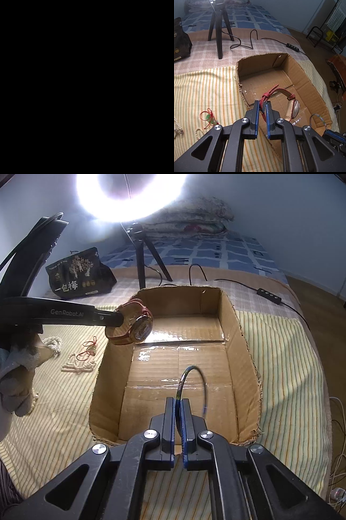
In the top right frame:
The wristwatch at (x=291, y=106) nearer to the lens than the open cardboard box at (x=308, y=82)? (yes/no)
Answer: yes
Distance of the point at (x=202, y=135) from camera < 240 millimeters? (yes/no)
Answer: yes
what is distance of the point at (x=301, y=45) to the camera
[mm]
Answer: 1223 millimeters
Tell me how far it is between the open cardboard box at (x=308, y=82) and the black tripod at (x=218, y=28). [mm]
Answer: 305 millimeters
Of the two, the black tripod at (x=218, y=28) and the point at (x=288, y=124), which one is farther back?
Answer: the black tripod at (x=218, y=28)
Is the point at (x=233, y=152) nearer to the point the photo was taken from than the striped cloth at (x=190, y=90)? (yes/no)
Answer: yes
